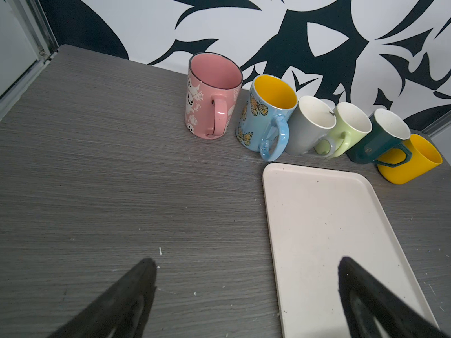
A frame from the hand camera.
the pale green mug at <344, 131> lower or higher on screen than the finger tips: higher
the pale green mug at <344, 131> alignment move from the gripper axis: 198 millimeters right, then 30 millimeters down
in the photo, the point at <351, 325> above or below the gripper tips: below
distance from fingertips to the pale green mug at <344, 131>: 358 millimeters
